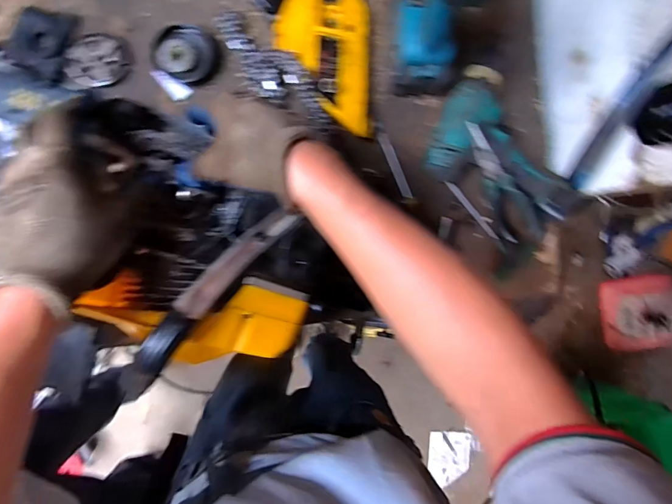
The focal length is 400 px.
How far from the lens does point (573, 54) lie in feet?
1.690

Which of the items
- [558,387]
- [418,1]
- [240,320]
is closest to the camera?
[558,387]

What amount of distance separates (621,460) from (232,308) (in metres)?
0.290

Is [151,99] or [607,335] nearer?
[151,99]

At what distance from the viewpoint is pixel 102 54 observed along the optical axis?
0.505 m

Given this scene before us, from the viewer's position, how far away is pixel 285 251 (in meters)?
0.376

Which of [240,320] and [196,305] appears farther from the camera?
[240,320]

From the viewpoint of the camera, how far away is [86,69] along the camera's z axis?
50.6cm

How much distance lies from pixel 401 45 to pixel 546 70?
0.244 m

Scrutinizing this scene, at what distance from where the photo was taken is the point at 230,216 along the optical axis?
38.2 cm

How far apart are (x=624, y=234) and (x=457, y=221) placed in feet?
3.738

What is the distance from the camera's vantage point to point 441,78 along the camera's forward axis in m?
0.482

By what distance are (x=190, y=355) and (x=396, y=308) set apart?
195 mm

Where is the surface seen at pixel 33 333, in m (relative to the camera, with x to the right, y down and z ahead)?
(-0.191, 0.051, 0.257)

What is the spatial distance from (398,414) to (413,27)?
0.699 metres

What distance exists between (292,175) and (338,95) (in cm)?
24.9

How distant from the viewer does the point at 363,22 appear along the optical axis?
0.499 metres

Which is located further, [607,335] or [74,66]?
[607,335]

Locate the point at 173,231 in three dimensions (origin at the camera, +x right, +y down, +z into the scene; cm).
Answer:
(-14.3, -1.9, 35.8)

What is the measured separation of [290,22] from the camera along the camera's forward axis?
1.599 ft

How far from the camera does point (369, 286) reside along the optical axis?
29.9 centimetres

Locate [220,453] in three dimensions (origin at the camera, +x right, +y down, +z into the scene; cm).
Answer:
(-13.0, 22.6, 45.2)

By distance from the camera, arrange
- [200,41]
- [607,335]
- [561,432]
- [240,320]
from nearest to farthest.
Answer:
[561,432] < [240,320] < [200,41] < [607,335]
